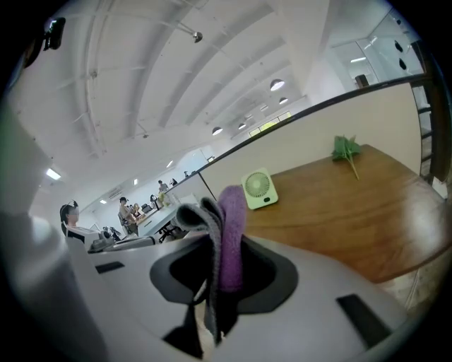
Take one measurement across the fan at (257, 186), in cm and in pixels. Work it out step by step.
True span ~ 15.7 cm
Opposite edges: (252, 172), (264, 205)
Span in the image = sqrt((264 - 252)**2 + (205 - 172)**2) = 35 px
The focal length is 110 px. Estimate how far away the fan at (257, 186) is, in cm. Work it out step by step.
Distance from the camera = focal length * true span / span in the image = 110 * 15.7 / 35 = 49.3 cm
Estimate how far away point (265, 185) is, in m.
0.433
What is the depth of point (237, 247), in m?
0.086
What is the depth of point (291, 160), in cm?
57.5
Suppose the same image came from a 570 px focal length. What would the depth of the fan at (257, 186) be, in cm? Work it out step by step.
Distance from the camera = focal length * true span / span in the image = 570 * 15.7 / 35 = 255.7 cm
